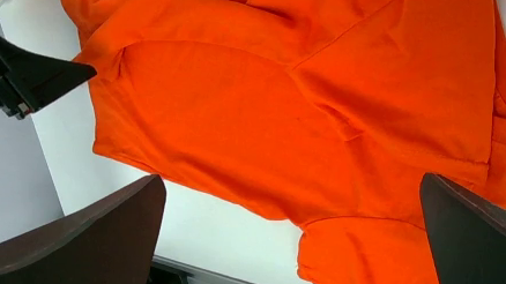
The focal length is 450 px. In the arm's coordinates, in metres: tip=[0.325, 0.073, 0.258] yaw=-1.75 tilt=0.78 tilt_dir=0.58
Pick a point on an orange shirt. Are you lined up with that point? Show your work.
Orange shirt: pixel (305, 80)
Spot straight below the gripper: (473, 64)
Offset right in the image ≈ -0.141 m
Offset up in the image ≈ -0.029 m
Image right, in the arm's axes = (cos(yaw), sin(yaw)) = (cos(-1.75), sin(-1.75)) = (-0.178, -0.984)
Image up, in the arm's axes = (-sin(yaw), cos(yaw)) = (0.984, -0.178)
Move = offset right × image right + offset up × image up = -0.141 × (-0.178, -0.984) + (-0.029) × (0.984, -0.178) = (-0.003, 0.144) m
Target = tip + move = (0.325, 0.073) + (-0.003, 0.144) = (0.322, 0.217) m
Length of the move = √((-0.003)² + 0.144²) = 0.144 m
Lined up (within 0.02 m)? 0.144 ≥ 0.02, so no
